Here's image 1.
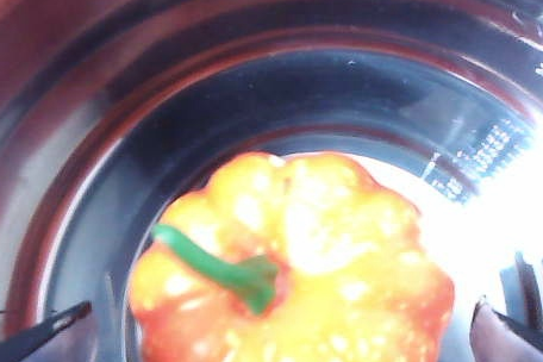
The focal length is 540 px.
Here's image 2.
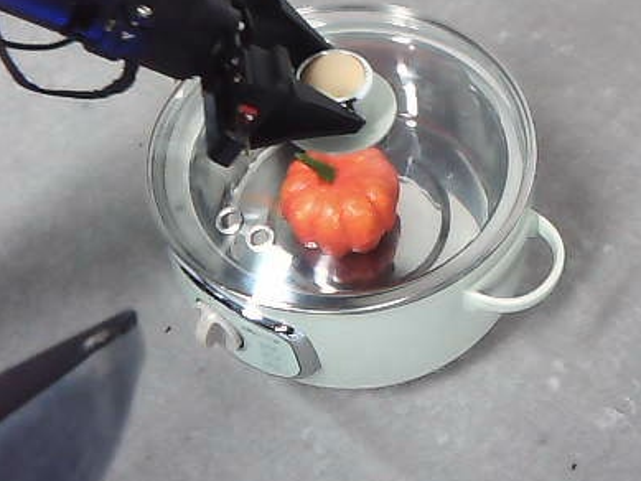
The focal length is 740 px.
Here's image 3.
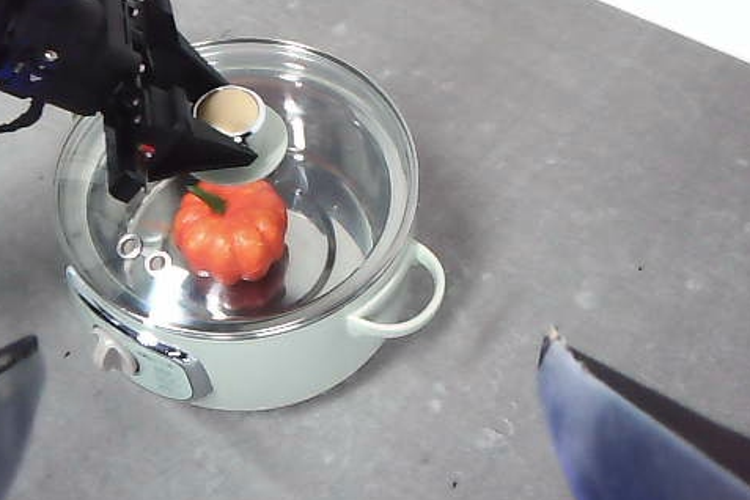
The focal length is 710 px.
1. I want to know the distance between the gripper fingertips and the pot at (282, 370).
about 316 millimeters
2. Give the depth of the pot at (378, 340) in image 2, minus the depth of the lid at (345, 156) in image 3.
-102 millimeters
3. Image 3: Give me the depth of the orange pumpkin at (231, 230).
about 481 millimeters
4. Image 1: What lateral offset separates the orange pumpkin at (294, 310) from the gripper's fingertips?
2 millimeters to the right
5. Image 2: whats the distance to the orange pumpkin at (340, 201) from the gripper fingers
about 351 millimeters
